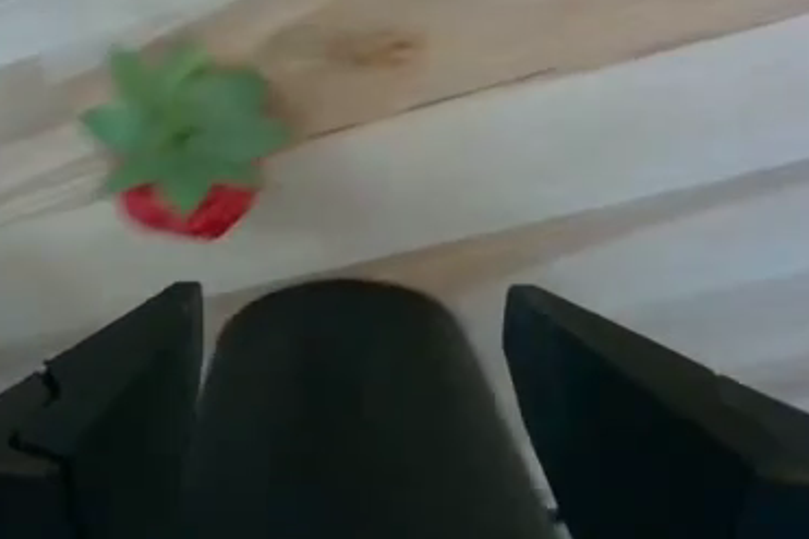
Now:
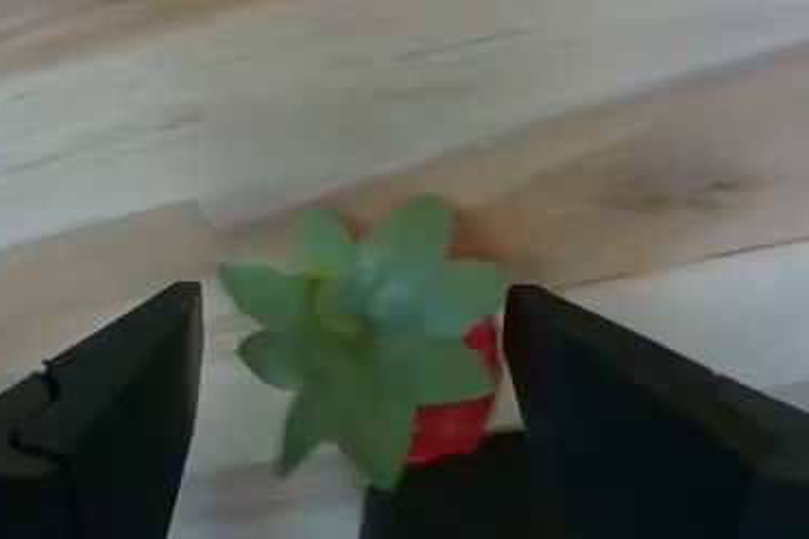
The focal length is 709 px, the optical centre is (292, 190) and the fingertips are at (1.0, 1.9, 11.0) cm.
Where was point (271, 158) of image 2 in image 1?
[84, 21]
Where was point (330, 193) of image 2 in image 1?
[130, 49]
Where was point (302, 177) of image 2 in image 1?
[108, 37]
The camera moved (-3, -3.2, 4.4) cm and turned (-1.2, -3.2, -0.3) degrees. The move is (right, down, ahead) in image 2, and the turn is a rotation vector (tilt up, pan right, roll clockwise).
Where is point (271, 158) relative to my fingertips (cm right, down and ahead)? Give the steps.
In image 1: (84, 21)
Lens distortion: small
Corrected for the turn = (84, 21) rotated by (1.2, 3.2, 0.3) degrees = (126, 7)
Parallax in y = 7 - 158 = -151 px
Pixels from centre = 7 - 190 = -183 px
Depth = (focal length * move down - pixels from centre * move ahead) / parallax = (709 * (-3.2) - (-183) * 4.4) / (-151) = (-2268.8 - (-805.2)) / (-151) = -1463.6 / (-151) = 9.7 cm
Right of the camera = (x - centre x) * depth / focal length = (271 - 292) * 9.7 / 709 = -0.3 cm
Down from the camera = (y - centre y) * depth / focal length = (158 - 190) * 9.7 / 709 = -0.4 cm
Offset = (right, down, depth) - fingertips = (-0.3, -0.4, 9.7) - (1.0, 1.9, 11.0) = (-1.3, -2.3, -1.3) cm
If I closed now, would that point be between the fingertips? no
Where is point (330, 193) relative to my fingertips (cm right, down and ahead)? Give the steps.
In image 1: (130, 49)
Lens distortion: small
Corrected for the turn = (130, 49) rotated by (1.2, 3.2, 0.3) degrees = (171, 34)
Parallax in x = 171 - 330 = -159 px
Pixels from centre = 171 - 292 = -121 px
Depth = (focal length * move right - pixels from centre * move ahead) / parallax = (709 * (-3) - (-121) * 4.4) / (-159) = (-2127 - (-532.4)) / (-159) = -1594.6 / (-159) = 10.0 cm
Right of the camera = (x - centre x) * depth / focal length = (330 - 292) * 10.0 / 709 = 0.5 cm
Down from the camera = (y - centre y) * depth / focal length = (193 - 190) * 10.0 / 709 = 0.0 cm
Offset = (right, down, depth) - fingertips = (0.5, 0.0, 10.0) - (1.0, 1.9, 11.0) = (-0.5, -1.9, -1.0) cm
If I closed now, would that point be between the fingertips? no
